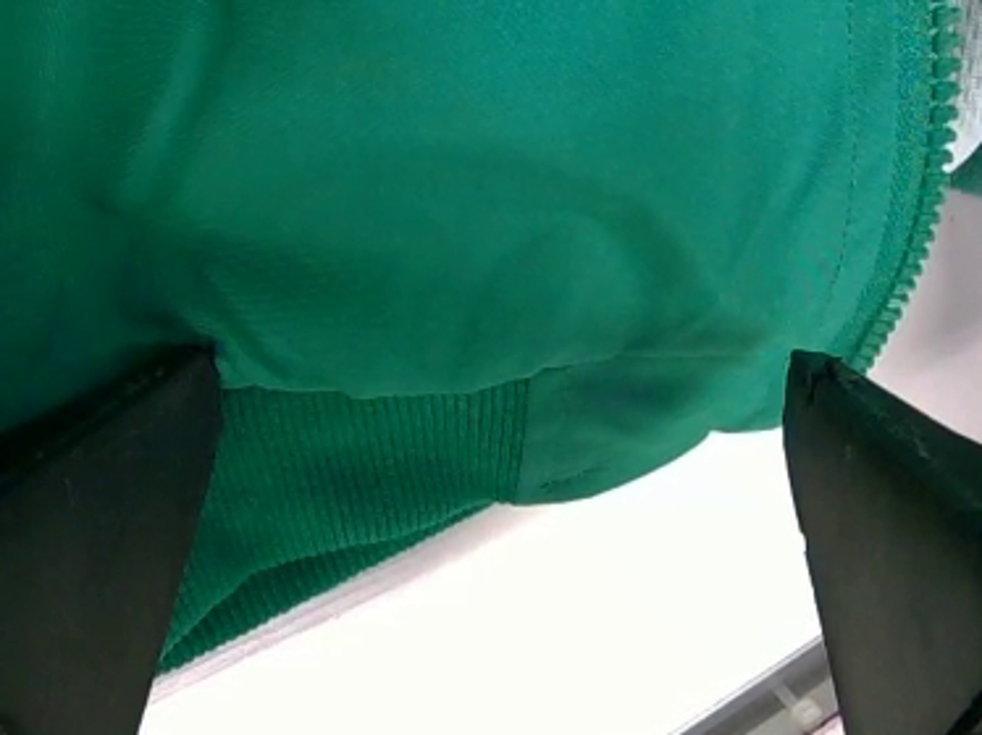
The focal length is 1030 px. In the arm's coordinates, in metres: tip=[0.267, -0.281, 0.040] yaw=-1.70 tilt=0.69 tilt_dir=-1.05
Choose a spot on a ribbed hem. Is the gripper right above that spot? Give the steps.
Ribbed hem: pixel (371, 468)
Spot straight below the gripper: (494, 372)
Error right in the picture ≈ -0.017 m
Error up in the picture ≈ -0.015 m
Picture right, in the arm's axes = (cos(yaw), sin(yaw)) = (cos(-1.70), sin(-1.70)) = (-0.129, -0.992)
Picture up, in the arm's axes = (-sin(yaw), cos(yaw)) = (0.992, -0.129)
Move = error right × picture right + error up × picture up = -0.017 × (-0.129, -0.992) + (-0.015) × (0.992, -0.129) = (-0.013, 0.019) m
Goal = tip + move = (0.267, -0.281) + (-0.013, 0.019) = (0.254, -0.262) m
Length of the move = √((-0.013)² + 0.019²) = 0.023 m
Lined up (within 0.02 m)? 0.023 ≥ 0.02, so no
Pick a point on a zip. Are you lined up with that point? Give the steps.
Zip: pixel (925, 11)
Spot straight below the gripper: (494, 372)
Error right in the picture ≈ 0.054 m
Error up in the picture ≈ 0.049 m
Picture right, in the arm's axes = (cos(yaw), sin(yaw)) = (cos(-1.70), sin(-1.70)) = (-0.129, -0.992)
Picture up, in the arm's axes = (-sin(yaw), cos(yaw)) = (0.992, -0.129)
Move = error right × picture right + error up × picture up = 0.054 × (-0.129, -0.992) + 0.049 × (0.992, -0.129) = (0.042, -0.060) m
Goal = tip + move = (0.267, -0.281) + (0.042, -0.060) = (0.309, -0.341) m
Length of the move = √(0.042² + (-0.060)²) = 0.073 m
Lined up (within 0.02 m)? 0.073 ≥ 0.02, so no
